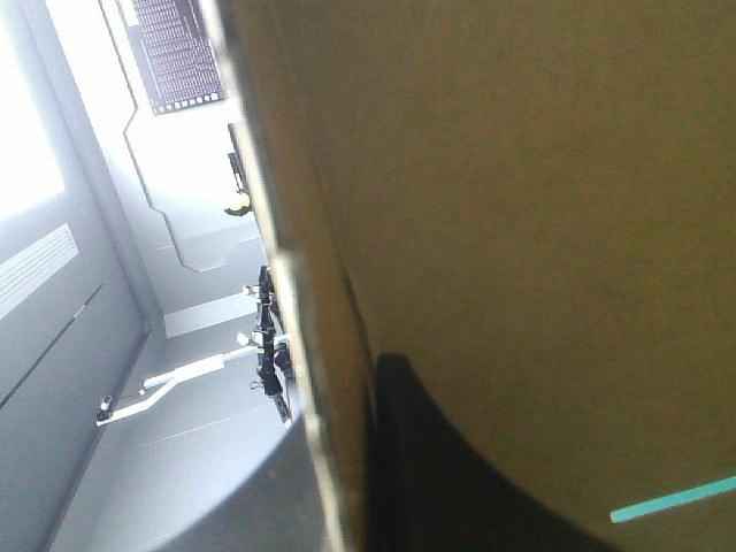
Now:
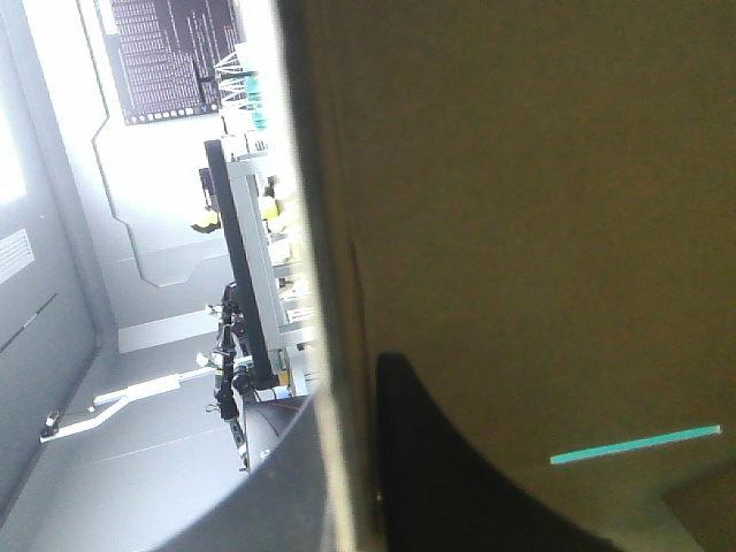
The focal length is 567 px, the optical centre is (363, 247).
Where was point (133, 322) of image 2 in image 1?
[178, 307]
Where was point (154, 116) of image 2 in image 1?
[181, 104]
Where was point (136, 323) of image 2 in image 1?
[180, 308]
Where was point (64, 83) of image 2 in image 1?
[92, 78]
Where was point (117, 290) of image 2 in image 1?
[159, 277]
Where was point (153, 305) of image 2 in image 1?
[194, 290]
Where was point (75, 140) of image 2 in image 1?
[107, 134]
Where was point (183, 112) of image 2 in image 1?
[208, 97]
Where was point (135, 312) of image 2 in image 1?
[178, 297]
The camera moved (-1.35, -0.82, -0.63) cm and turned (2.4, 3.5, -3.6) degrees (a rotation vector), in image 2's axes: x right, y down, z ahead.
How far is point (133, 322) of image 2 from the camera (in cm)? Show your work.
In image 1: (178, 307)
Lens distortion: small
Without the rotation = (178, 307) rotated by (-2.4, -3.5, 3.6) degrees = (134, 320)
Disparity in y = 320 − 322 = -2 px, too small to triangulate
Estimated depth ≈ 424.4 cm
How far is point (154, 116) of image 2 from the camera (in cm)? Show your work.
In image 1: (181, 104)
Lens distortion: small
Without the rotation = (181, 104) rotated by (-2.4, -3.5, 3.6) degrees = (153, 114)
Disparity in y = 114 − 116 = -2 px, too small to triangulate
Estimated depth ≈ 397.6 cm
